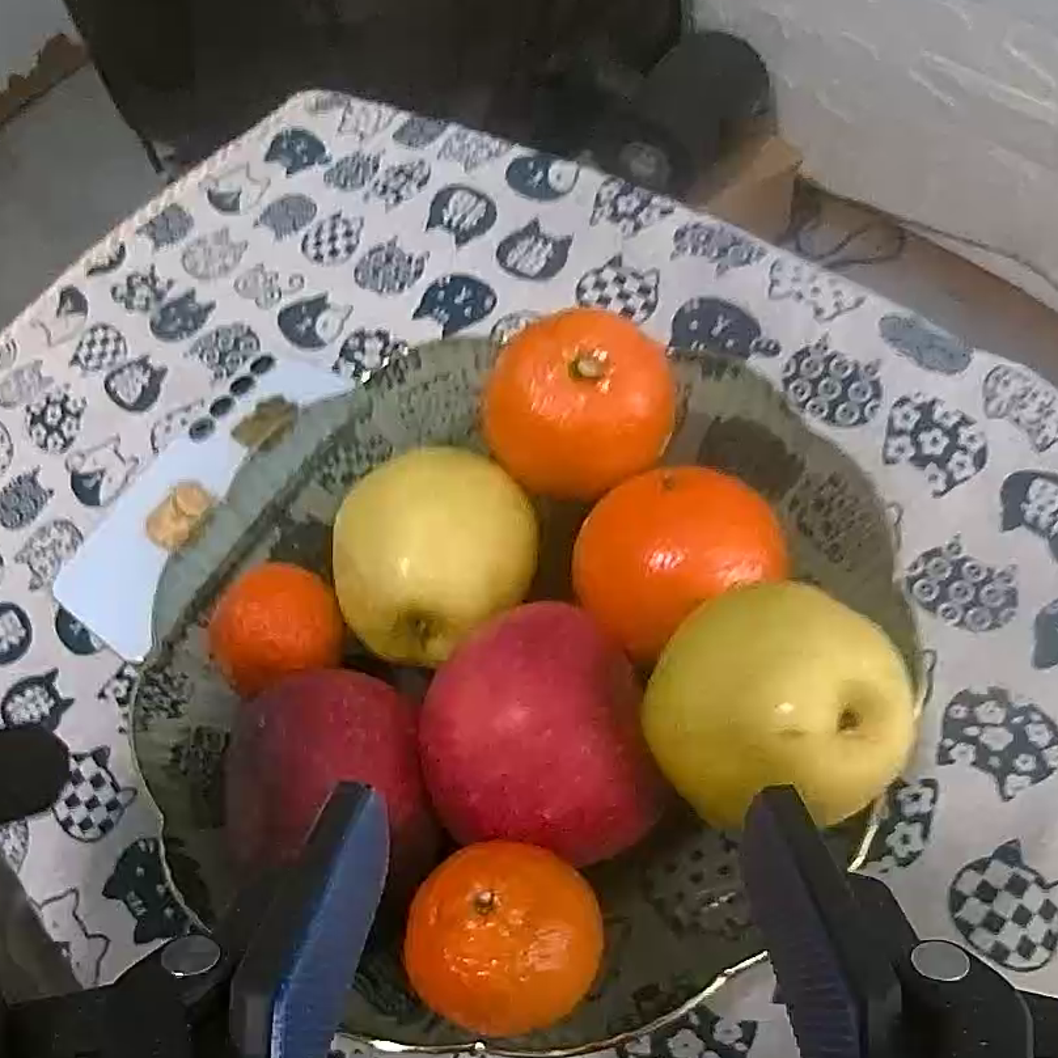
Query: How about the large orange @ (578, 407), does it exceed 100 millimetres across?
Result: No.
Query: Guess how far the large orange @ (578, 407) is from the lens. No need to be exact.
Result: Approx. 242 millimetres.
Query: Checking: how far is the big orange @ (504, 929) from my camera right now? No need to be exact.
Result: Approx. 166 millimetres.
Query: what depth is the bowl @ (678, 934) at
No need to be exact.
Result: Approx. 224 millimetres.
Query: Tell me the distance between the bowl @ (678, 934) and the big orange @ (504, 929). No need to be exact.
Result: Approx. 79 millimetres.
